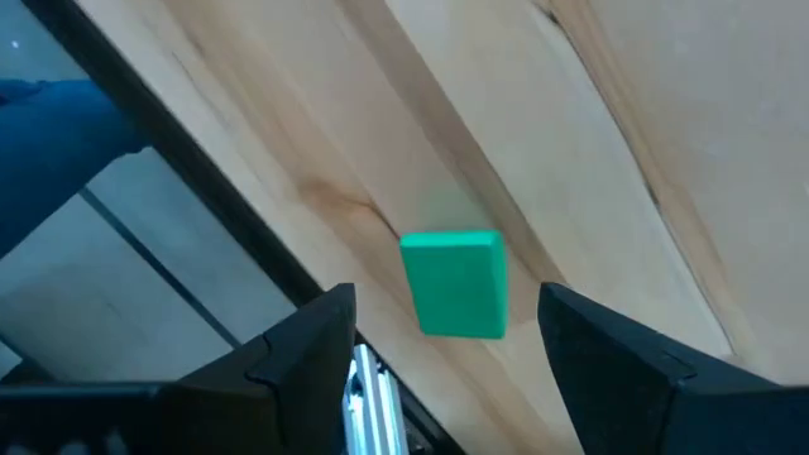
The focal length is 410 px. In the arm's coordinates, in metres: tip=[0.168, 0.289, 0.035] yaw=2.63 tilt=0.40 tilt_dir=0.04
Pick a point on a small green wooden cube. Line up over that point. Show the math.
Small green wooden cube: pixel (455, 283)
Spot straight below the gripper: (482, 226)
Offset right in the image ≈ -0.007 m
Offset up in the image ≈ -0.022 m
Image right, in the arm's axes = (cos(yaw), sin(yaw)) = (cos(2.63), sin(2.63)) = (-0.872, 0.490)
Image up, in the arm's axes = (-sin(yaw), cos(yaw)) = (-0.490, -0.872)
Move = offset right · image right + offset up · image up = -0.007 · (-0.872, 0.490) + (-0.022) · (-0.490, -0.872) = (0.017, 0.016) m
Target = tip + move = (0.168, 0.289) + (0.017, 0.016) = (0.185, 0.305) m
Distance to move = √(0.017² + 0.016²) = 0.023 m
Lined up to begin with (within 0.02 m)? 0.023 ≥ 0.02, so no
